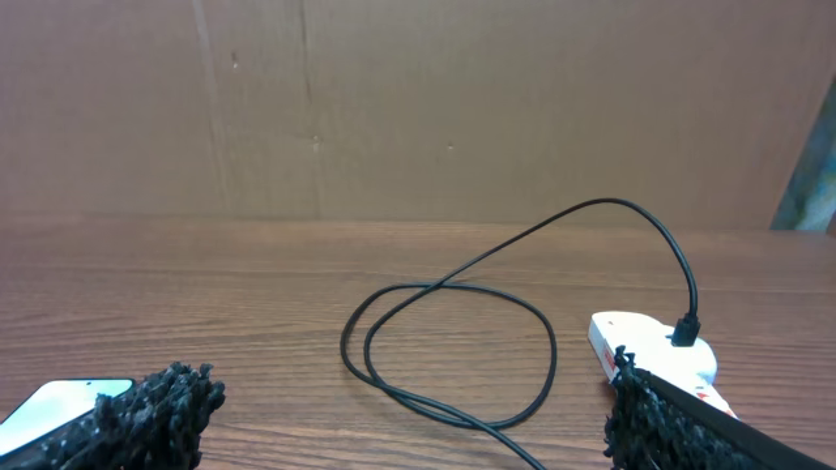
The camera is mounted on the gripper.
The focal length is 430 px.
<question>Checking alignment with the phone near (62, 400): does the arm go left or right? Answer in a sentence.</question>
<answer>Measured against the claw, the phone near (62, 400) lies left.</answer>
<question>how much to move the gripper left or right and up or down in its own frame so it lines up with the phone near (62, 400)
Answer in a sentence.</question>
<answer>To line the gripper up with the phone near (62, 400) in its own frame, it should move 26.8 cm to the left and 17.7 cm down.</answer>
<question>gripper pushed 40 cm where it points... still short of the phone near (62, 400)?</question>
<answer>no</answer>
